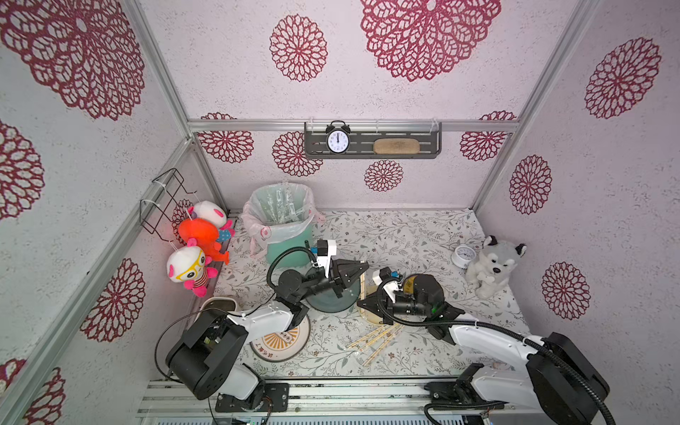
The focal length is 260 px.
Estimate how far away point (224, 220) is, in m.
0.988
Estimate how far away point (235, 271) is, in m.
1.032
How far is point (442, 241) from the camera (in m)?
1.130
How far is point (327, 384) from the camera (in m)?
0.788
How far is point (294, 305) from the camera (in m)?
0.643
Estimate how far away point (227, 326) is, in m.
0.489
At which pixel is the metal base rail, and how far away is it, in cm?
(459, 396), 68.0 cm
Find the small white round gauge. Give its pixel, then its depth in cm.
(463, 255), 103.1 cm
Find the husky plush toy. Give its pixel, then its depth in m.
(491, 271), 0.856 m
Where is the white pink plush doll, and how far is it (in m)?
(226, 228), 1.044 m
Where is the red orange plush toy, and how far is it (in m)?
(211, 247), 0.982 m
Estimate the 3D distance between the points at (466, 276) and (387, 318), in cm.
47.3
